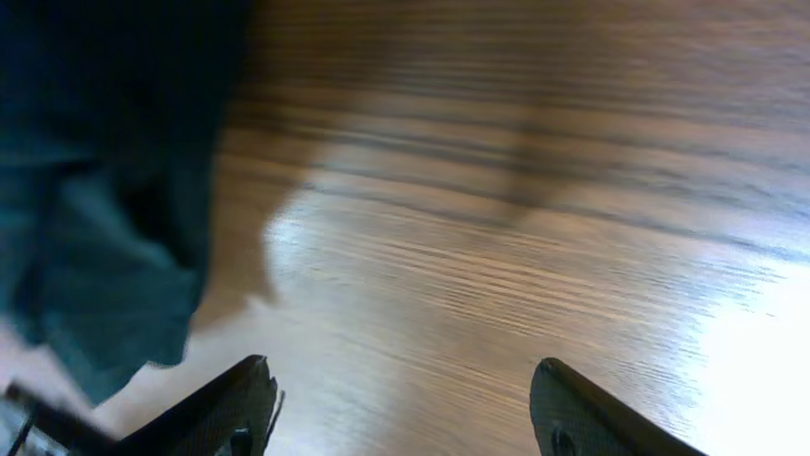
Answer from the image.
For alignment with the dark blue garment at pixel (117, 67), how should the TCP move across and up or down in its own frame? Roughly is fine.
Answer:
8 centimeters to the left / 6 centimeters up
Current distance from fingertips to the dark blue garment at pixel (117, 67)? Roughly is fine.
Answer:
12 centimeters
